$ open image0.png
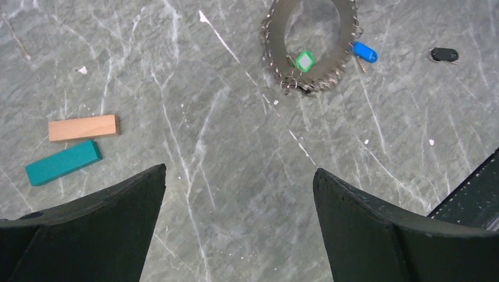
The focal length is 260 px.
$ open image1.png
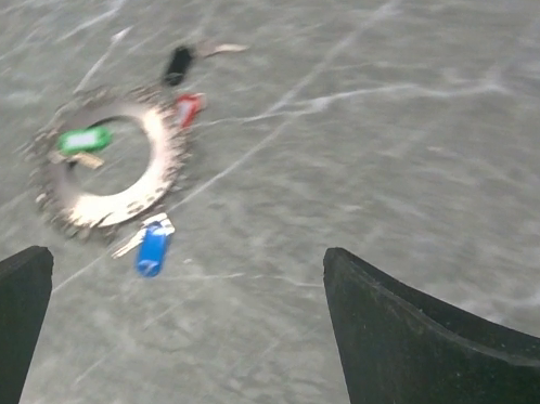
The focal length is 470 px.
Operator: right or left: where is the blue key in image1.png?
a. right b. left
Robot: b. left
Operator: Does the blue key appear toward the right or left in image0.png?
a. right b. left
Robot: a. right
